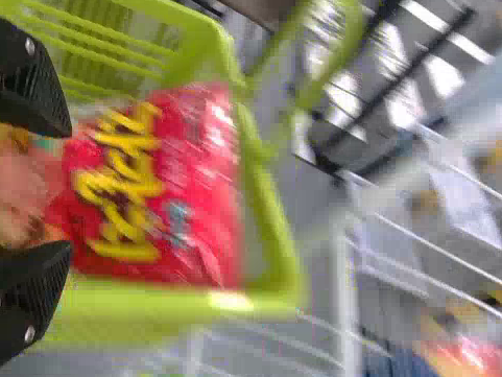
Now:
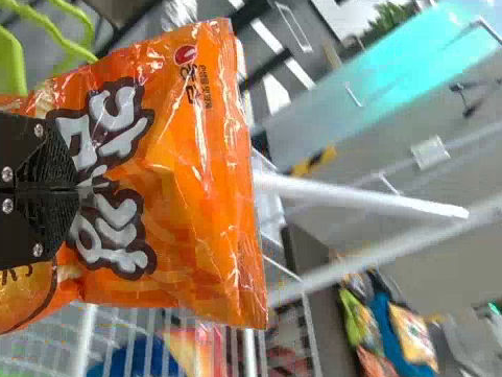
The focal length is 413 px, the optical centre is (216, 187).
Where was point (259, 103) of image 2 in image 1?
[425, 89]
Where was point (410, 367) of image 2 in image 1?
out of view
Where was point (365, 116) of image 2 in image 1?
out of view
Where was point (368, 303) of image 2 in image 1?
out of view
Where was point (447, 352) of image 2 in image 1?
out of view
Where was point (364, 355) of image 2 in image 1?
out of view
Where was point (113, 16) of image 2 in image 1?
[265, 19]
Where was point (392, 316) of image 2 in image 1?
out of view
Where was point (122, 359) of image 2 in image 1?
out of view
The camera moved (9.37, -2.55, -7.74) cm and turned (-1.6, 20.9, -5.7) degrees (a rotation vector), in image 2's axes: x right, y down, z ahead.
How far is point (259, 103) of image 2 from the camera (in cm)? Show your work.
In image 1: (425, 89)
Lens distortion: small
With the camera's turn undone = (425, 89) rotated by (1.6, -20.9, 5.7) degrees = (268, 100)
Disparity in x = 268 - 259 = 9 px, too small to triangulate
Depth ~ 394.0 cm
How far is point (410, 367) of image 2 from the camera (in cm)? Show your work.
In image 1: out of view, so can't triangulate
Depth ~ 133.6 cm
